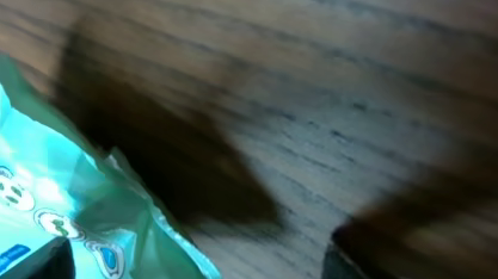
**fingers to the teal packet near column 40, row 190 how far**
4.2 centimetres

